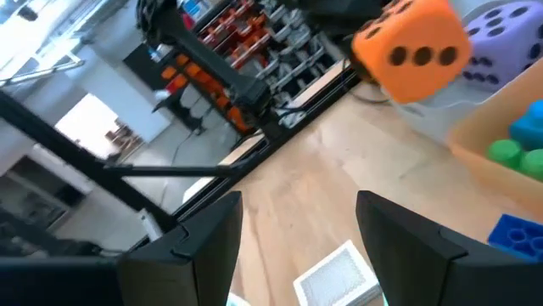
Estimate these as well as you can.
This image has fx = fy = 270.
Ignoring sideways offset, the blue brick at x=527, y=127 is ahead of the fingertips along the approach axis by 16cm.
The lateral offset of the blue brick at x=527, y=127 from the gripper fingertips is 24cm right.
